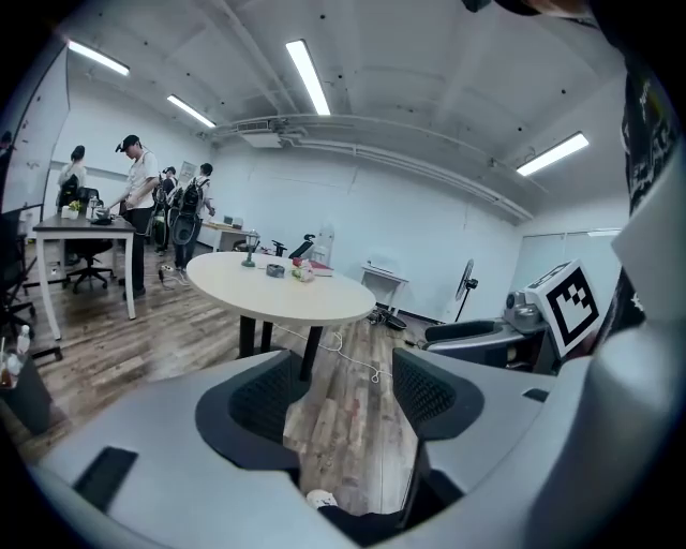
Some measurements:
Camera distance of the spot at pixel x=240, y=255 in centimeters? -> Roughly 97 centimeters from the viewpoint.
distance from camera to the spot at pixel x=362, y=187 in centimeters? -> Looks like 315 centimeters.
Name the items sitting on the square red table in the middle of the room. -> The table in the middle of the room is round with a pale top, not square and red, and it holds a few small objects.
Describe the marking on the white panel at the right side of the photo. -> It has a black-and-white square marker pattern, like a fiducial tag.
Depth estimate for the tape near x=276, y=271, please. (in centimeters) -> It's roughly 75 centimeters from the lens.
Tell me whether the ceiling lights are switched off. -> No, they are lit.
